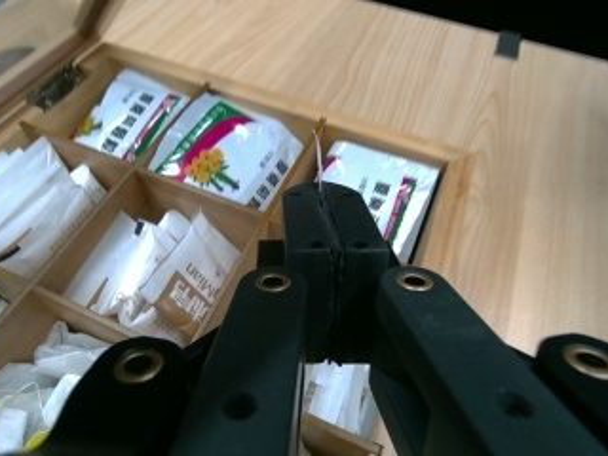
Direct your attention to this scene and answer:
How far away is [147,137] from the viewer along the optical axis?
21.3 centimetres

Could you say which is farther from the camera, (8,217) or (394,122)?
(394,122)

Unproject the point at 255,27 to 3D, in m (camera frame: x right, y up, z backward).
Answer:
(-0.048, 0.197, -0.403)

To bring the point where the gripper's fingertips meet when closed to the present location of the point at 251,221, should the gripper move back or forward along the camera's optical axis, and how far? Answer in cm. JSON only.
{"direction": "forward", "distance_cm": 7.4}

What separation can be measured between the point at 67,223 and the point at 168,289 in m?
0.06

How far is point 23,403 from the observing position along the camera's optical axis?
0.454 feet

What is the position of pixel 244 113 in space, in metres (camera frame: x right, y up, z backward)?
(-0.033, 0.063, -0.224)

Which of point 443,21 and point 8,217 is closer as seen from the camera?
point 8,217

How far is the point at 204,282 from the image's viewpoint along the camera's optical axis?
0.18 meters

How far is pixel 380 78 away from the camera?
1.207 ft

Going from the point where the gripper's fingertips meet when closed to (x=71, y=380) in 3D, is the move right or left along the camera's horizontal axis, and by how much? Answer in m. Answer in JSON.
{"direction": "left", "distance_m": 0.090}

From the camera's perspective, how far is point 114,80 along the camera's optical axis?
237mm

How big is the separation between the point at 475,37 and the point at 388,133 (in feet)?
0.92

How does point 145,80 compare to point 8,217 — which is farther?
point 145,80

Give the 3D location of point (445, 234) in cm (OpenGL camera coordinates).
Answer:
(6.1, -0.3, -18.1)

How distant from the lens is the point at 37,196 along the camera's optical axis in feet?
0.61

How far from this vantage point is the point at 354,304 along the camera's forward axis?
83mm

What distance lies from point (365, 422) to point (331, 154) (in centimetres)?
13.2

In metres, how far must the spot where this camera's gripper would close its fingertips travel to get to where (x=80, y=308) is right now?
0.10

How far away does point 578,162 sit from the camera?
0.33 metres

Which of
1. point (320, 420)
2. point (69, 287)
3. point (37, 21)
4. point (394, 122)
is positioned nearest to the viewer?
point (320, 420)

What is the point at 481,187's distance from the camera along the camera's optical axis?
0.989 feet

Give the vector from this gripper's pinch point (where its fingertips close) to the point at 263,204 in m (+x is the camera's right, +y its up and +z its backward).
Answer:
(-0.027, 0.015, -0.105)

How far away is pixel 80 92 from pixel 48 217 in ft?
0.29

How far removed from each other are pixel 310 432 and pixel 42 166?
0.17 meters

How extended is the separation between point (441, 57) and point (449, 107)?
7.3 cm

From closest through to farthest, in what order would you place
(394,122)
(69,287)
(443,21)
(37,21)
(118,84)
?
(69,287)
(37,21)
(118,84)
(394,122)
(443,21)
